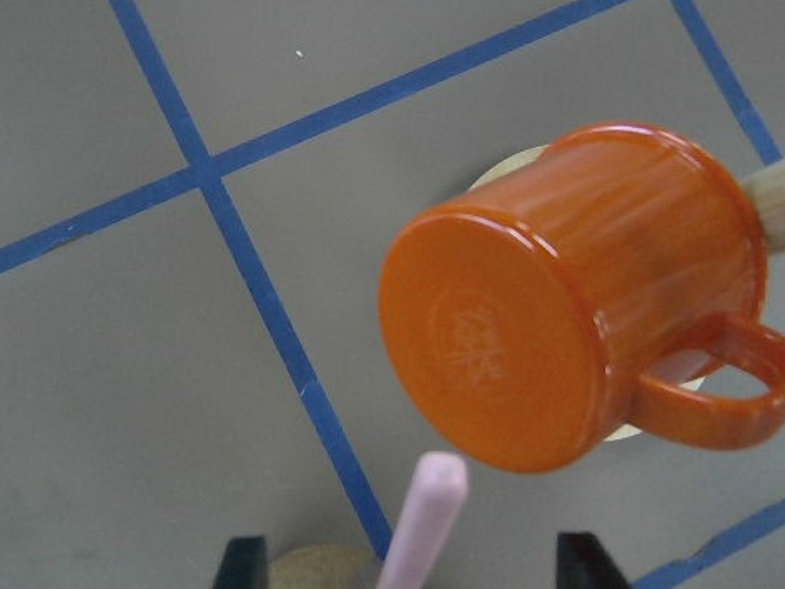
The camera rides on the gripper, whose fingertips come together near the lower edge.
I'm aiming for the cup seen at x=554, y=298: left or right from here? Right.
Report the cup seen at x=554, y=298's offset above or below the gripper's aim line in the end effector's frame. Up 57 millimeters.
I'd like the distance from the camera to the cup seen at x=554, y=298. 156 millimeters.
